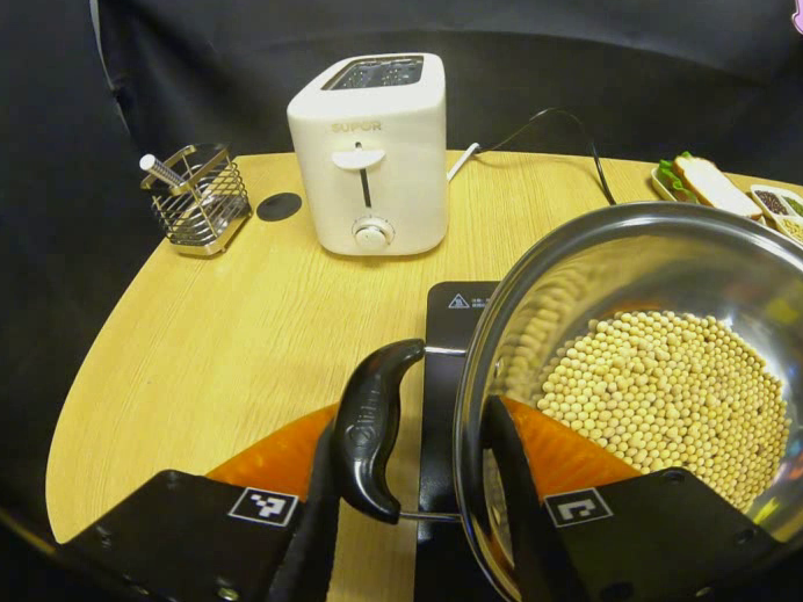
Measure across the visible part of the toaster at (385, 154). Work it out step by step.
Physical size: about 10.8 cm
Edges: (297, 157), (445, 152)
Size in the image = sqrt((445 - 297)^2 + (157 - 152)^2) = 148 px
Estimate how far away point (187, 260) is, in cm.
31.5
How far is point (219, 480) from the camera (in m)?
0.072
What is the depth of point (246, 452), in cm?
9.1
